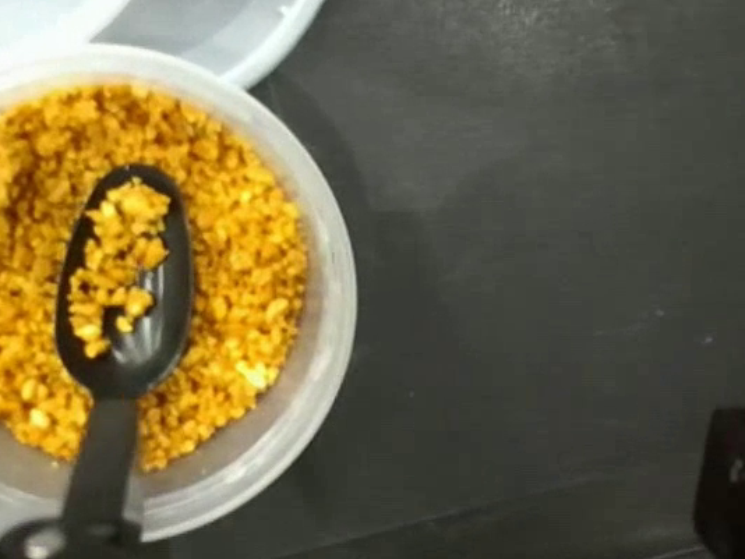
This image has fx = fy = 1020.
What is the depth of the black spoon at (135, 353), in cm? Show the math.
Actual size ≈ 3.1 cm
Edge pixels: (58, 343), (179, 359)
Size in the image = sqrt((179 - 58)^2 + (359 - 343)^2) = 122 px
Distance from the camera = focal length * actual size / size in the image = 1020 * 3.1 / 122 = 25.9 cm
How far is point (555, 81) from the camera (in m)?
0.283
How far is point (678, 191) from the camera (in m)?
0.290
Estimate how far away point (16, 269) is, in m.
0.258
